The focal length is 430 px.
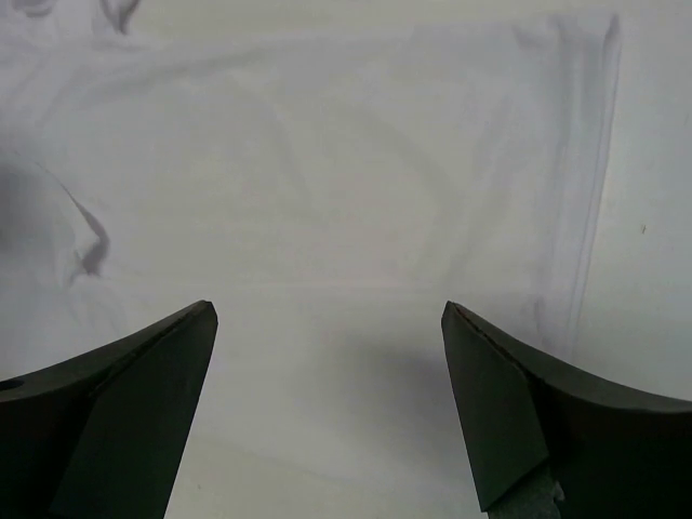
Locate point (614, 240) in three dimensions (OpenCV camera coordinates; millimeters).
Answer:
(146, -14, 228)

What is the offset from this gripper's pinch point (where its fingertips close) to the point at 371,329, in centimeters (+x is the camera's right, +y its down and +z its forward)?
(2.3, 2.5, 13.0)

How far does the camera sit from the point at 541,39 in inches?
9.23

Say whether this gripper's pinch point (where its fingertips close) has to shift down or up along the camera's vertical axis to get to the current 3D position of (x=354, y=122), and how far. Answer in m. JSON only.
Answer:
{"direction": "up", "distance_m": 0.110}

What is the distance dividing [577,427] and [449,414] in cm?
21.3

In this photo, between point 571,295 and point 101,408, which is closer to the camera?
point 101,408

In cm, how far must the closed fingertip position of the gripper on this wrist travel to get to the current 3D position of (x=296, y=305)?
15.2

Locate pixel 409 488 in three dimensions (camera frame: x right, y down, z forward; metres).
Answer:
(0.041, 0.146, 0.276)

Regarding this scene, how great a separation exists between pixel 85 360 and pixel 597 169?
24.8 centimetres

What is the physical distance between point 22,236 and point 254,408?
28.8 centimetres

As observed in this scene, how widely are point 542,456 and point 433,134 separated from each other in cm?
21.7

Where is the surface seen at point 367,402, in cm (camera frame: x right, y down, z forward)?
(1.4, 9.2, 28.3)

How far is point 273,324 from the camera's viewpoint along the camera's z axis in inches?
12.04

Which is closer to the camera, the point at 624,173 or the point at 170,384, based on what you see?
the point at 170,384

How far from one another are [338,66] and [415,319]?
0.173 meters

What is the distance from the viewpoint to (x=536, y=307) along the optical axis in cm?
24.3

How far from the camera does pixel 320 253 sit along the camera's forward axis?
0.290 m

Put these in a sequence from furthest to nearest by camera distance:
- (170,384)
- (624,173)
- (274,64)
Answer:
1. (274,64)
2. (624,173)
3. (170,384)

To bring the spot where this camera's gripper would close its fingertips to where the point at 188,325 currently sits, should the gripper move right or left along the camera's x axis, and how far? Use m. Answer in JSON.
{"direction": "left", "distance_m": 0.040}

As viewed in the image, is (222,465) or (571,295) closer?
(571,295)

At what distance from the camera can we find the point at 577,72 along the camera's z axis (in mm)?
229

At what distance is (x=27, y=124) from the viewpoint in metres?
0.388

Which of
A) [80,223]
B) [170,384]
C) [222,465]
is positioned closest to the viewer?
[170,384]

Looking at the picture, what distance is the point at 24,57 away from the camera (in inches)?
15.12

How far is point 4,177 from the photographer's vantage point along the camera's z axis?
0.403 metres

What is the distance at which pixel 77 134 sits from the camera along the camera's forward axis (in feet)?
1.199
